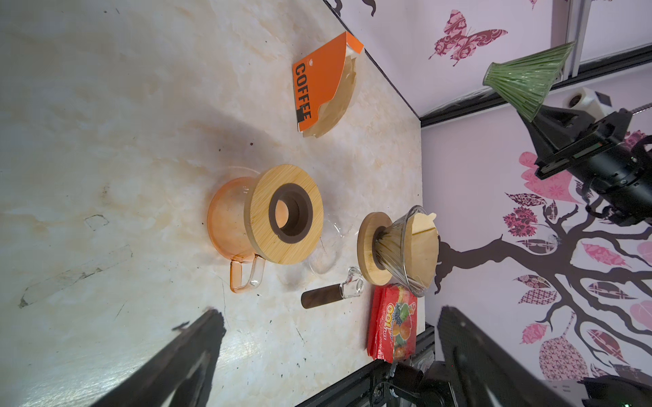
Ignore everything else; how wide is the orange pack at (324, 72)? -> About 10.7cm.
